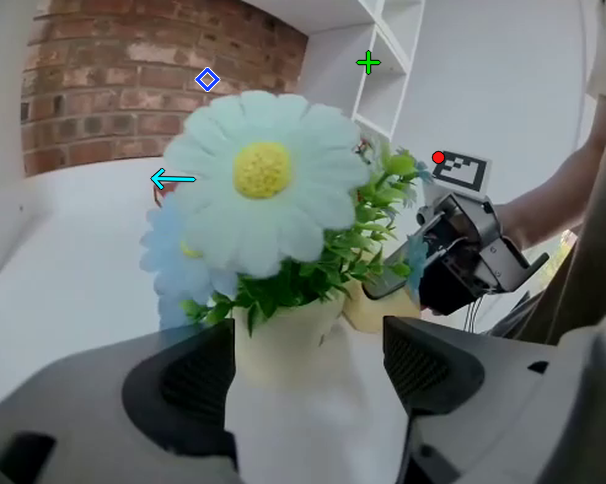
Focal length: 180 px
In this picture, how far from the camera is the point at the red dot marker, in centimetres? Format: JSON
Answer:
{"answer_cm": 16.4}
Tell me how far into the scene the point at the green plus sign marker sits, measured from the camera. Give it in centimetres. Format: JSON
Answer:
{"answer_cm": 31.8}
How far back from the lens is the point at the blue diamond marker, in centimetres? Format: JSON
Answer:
{"answer_cm": 36.3}
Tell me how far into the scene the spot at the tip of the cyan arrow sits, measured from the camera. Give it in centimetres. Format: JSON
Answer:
{"answer_cm": 34.5}
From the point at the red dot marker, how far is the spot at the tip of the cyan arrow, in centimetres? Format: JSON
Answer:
{"answer_cm": 52.5}
